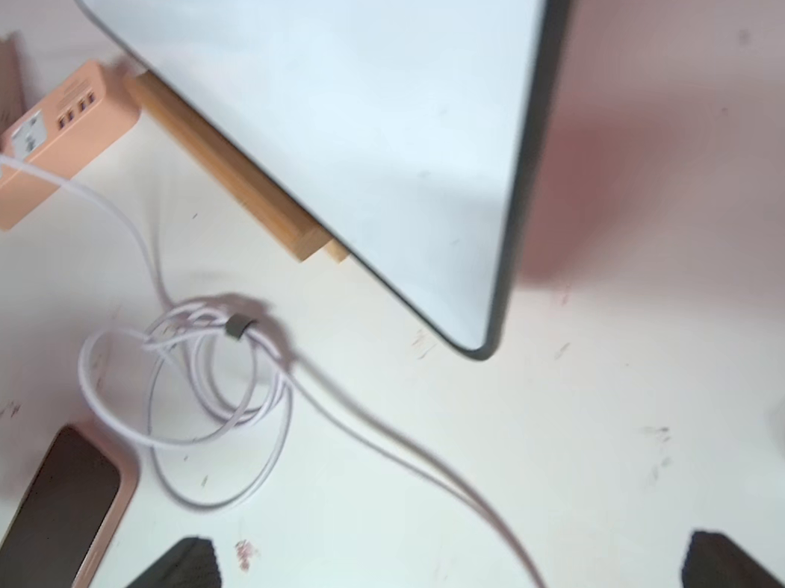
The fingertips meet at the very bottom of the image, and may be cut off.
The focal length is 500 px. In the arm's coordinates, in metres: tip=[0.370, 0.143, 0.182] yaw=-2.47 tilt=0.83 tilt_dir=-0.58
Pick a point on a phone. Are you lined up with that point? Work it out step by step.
Phone: pixel (81, 489)
Spot straight below the gripper: (556, 497)
Offset right in the picture ≈ -0.303 m
Offset up in the picture ≈ -0.005 m
Picture right, in the arm's axes = (cos(yaw), sin(yaw)) = (cos(-2.47), sin(-2.47)) = (-0.783, -0.622)
Picture up, in the arm's axes = (-sin(yaw), cos(yaw)) = (0.622, -0.783)
Move = offset right · picture right + offset up · picture up = -0.303 · (-0.783, -0.622) + (-0.005) · (0.622, -0.783) = (0.234, 0.192) m
Goal = tip + move = (0.370, 0.143) + (0.234, 0.192) = (0.604, 0.335) m
Distance to move = √(0.234² + 0.192²) = 0.303 m
Lined up (within 0.02 m)? 0.303 ≥ 0.02, so no
